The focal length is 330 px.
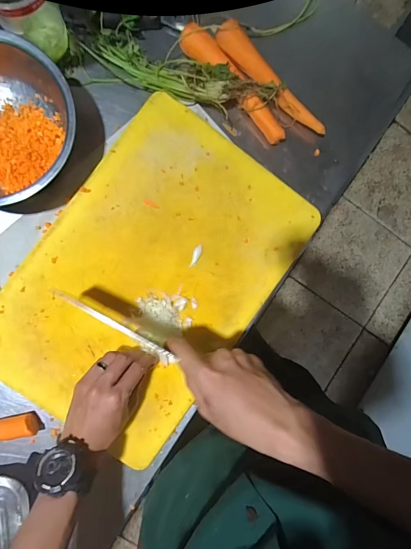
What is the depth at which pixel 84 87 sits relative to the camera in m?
0.46

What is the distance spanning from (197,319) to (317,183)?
0.881ft

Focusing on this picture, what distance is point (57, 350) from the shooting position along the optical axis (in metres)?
0.44

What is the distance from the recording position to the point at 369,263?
1.31 meters

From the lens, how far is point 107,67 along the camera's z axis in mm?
452

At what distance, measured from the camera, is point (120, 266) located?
1.477 feet

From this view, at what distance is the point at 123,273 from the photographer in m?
0.45

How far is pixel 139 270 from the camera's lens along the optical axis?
45.2 cm

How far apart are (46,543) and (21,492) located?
12.1 centimetres

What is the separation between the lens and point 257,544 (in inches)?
11.17

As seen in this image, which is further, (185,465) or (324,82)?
(324,82)

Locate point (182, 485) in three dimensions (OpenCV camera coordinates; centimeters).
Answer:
(-2.8, 26.0, 40.5)

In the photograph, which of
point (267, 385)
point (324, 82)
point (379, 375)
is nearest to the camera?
point (267, 385)

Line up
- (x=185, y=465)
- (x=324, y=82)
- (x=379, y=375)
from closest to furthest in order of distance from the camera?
(x=185, y=465)
(x=324, y=82)
(x=379, y=375)

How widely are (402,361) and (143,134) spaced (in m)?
1.25

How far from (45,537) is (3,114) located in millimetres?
500

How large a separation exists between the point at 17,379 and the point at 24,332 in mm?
61

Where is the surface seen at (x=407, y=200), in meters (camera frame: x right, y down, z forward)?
(0.823, -0.300, 1.335)

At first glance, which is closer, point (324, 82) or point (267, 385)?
point (267, 385)

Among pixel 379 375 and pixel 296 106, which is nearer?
pixel 296 106

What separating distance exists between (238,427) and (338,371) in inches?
44.40

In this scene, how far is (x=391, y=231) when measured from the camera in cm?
132.1

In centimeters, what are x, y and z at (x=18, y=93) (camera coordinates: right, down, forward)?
(-25.0, -24.3, 44.0)
